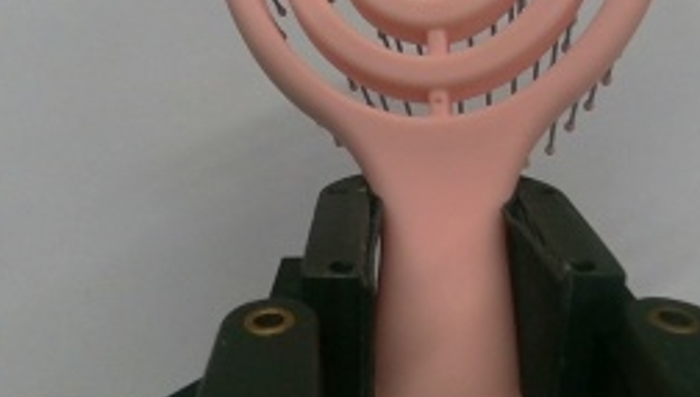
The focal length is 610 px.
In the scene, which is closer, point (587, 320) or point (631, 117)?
point (587, 320)

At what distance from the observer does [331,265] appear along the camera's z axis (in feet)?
0.24

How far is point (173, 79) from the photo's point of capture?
224 millimetres

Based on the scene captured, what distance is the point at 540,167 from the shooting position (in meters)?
0.20

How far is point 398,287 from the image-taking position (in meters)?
0.08

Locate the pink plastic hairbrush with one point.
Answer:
(440, 137)

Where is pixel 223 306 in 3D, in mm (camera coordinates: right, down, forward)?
(-37, 32, 178)

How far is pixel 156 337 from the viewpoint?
0.17 meters

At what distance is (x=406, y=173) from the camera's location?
0.262 feet

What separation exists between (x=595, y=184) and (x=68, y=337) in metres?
0.17

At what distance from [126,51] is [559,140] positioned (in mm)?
163

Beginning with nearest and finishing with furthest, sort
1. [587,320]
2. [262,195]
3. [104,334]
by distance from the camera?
[587,320], [104,334], [262,195]

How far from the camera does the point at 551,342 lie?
0.07 metres

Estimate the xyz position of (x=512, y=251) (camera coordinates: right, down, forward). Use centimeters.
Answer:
(2.2, 0.7, 7.9)

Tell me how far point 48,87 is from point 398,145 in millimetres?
190

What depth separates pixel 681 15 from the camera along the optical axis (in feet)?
0.75

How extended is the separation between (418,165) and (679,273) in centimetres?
13.3

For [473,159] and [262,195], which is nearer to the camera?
[473,159]
